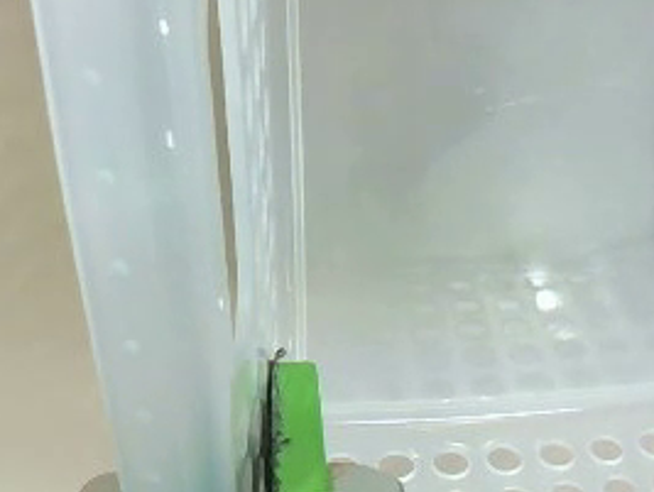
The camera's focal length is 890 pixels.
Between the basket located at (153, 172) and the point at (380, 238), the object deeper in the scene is the point at (380, 238).
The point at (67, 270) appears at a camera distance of 20.5 cm.
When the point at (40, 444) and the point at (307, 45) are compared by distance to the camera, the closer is the point at (307, 45).
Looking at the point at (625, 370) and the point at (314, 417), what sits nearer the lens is the point at (314, 417).
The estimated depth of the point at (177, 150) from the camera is 7.9 cm.
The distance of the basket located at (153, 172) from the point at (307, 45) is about 9.9 cm.
